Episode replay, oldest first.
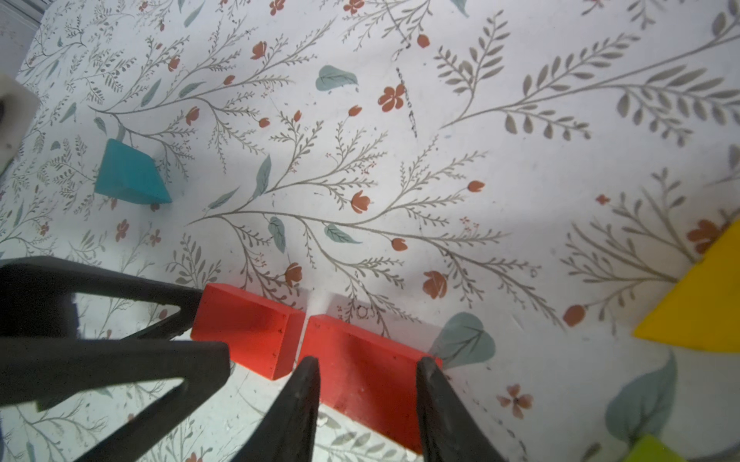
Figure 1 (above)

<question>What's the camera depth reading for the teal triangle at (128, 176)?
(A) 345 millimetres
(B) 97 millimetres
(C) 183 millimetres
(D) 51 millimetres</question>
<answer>(C) 183 millimetres</answer>
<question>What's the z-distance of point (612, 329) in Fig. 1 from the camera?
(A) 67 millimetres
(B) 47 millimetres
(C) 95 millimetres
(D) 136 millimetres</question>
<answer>(C) 95 millimetres</answer>
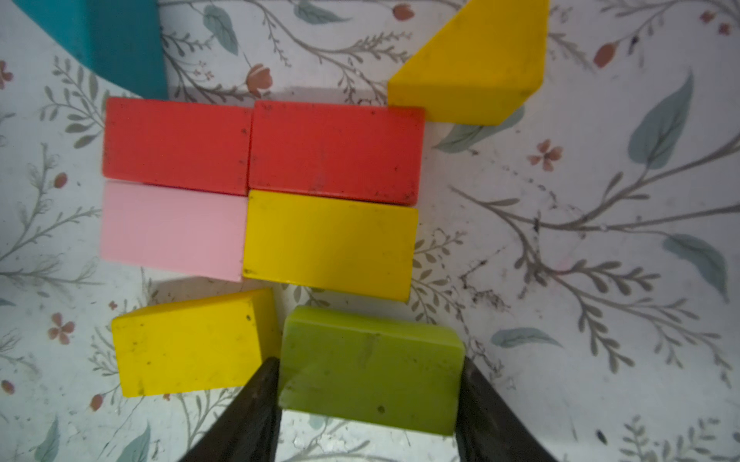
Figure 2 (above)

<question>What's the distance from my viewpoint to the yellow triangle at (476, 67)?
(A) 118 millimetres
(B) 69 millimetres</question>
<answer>(B) 69 millimetres</answer>
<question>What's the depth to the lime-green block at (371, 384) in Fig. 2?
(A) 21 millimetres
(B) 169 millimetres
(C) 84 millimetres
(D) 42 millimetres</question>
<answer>(C) 84 millimetres</answer>
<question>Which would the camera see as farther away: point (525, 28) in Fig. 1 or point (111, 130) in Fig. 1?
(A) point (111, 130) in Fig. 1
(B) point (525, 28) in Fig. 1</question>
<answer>(A) point (111, 130) in Fig. 1</answer>
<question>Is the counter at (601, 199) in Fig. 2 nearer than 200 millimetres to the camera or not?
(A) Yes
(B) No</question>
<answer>(A) Yes</answer>
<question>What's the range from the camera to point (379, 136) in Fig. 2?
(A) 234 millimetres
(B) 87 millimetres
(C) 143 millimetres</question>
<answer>(B) 87 millimetres</answer>
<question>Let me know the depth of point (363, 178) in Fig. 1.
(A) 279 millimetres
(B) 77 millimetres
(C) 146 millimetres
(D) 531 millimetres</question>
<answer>(C) 146 millimetres</answer>
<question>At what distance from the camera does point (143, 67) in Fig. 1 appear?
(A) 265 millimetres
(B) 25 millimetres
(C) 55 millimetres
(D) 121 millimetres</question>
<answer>(A) 265 millimetres</answer>
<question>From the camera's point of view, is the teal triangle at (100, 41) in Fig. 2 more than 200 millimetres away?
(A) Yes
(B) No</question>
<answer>(B) No</answer>
